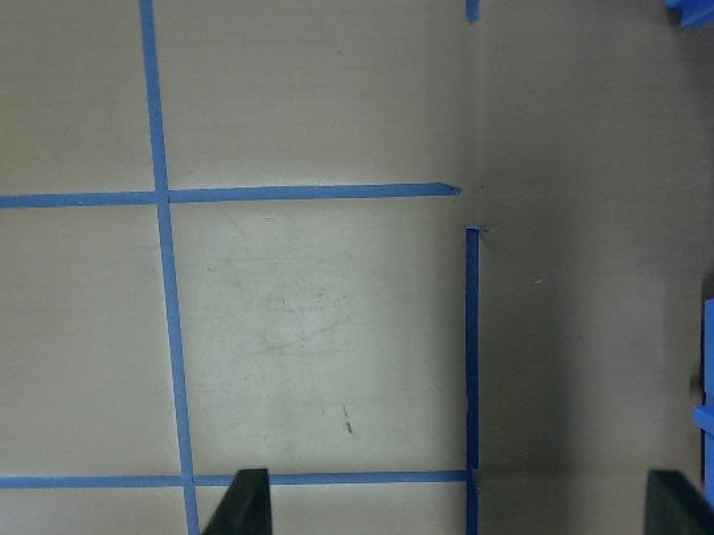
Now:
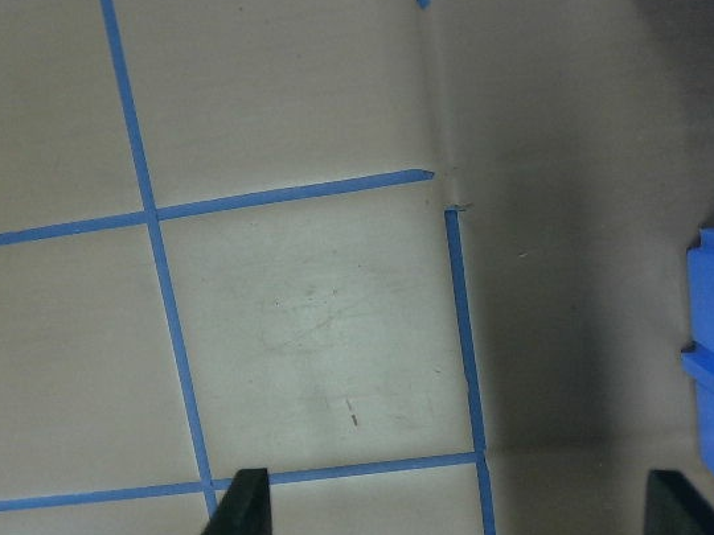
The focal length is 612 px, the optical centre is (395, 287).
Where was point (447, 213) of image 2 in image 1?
[469, 231]
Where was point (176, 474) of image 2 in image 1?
[156, 466]
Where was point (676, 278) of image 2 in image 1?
[682, 320]
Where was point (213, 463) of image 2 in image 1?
[197, 458]
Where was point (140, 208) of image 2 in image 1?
[151, 187]
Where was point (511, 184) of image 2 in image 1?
[535, 210]
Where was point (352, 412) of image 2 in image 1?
[347, 420]
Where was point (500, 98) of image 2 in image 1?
[536, 123]
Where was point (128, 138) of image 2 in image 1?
[148, 113]
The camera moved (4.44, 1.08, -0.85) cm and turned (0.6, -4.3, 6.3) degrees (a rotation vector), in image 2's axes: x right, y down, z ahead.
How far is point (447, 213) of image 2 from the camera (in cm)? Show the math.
Match in image 1: (469, 231)
Lens distortion: small
With the camera's turn undone = (469, 231) rotated by (-0.6, 4.3, -6.3) degrees = (510, 226)
Shift in x = 510 - 447 = 63 px
Pixels from centre = 510 - 395 = 115 px
Depth = (focal length * move right - pixels from centre * move ahead) / shift = (612 * 4.44 - 115 * (-0.85)) / 63 = (2717.28 - (-97.75)) / 63 = 2815.03 / 63 = 44.7 cm
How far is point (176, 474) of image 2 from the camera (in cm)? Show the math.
Match in image 1: (156, 466)
Lens distortion: small
With the camera's turn undone = (156, 466) rotated by (-0.6, 4.3, -6.3) degrees = (227, 491)
Shift in x = 227 - 176 = 51 px
Pixels from centre = 227 - 395 = -168 px
Depth = (focal length * move right - pixels from centre * move ahead) / shift = (612 * 4.44 - (-168) * (-0.85)) / 51 = (2717.28 - 142.8) / 51 = 2574.48 / 51 = 50.5 cm
